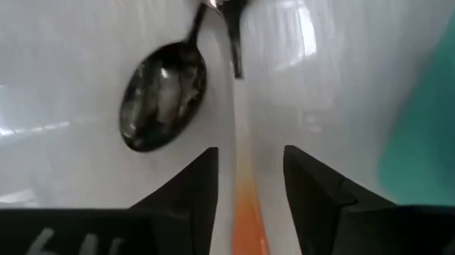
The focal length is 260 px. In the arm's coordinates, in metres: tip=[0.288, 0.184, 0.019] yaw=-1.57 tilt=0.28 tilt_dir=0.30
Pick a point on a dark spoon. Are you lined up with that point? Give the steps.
Dark spoon: pixel (162, 97)
Spot straight below the gripper: (249, 149)
Error right in the picture ~ -0.040 m
Error up in the picture ~ 0.026 m
Picture right, in the arm's axes = (cos(yaw), sin(yaw)) = (cos(-1.57), sin(-1.57)) = (0.001, -1.000)
Picture up, in the arm's axes = (-sin(yaw), cos(yaw)) = (1.000, 0.001)
Move = error right * picture right + error up * picture up = -0.040 * (0.001, -1.000) + 0.026 * (1.000, 0.001) = (0.026, 0.040) m
Target = tip + move = (0.288, 0.184) + (0.026, 0.040) = (0.314, 0.224) m
Length of the move = sqrt(0.026**2 + 0.040**2) = 0.048 m
Lined up (within 0.02 m)? 0.048 >= 0.02, so no
